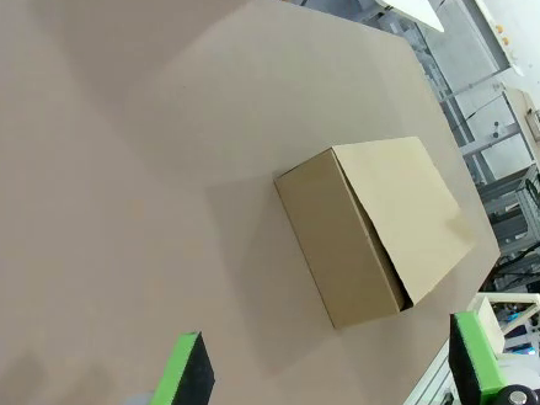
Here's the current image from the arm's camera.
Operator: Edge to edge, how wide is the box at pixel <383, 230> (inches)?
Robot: 7.1
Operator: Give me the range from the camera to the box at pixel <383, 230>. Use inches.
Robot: 17.7
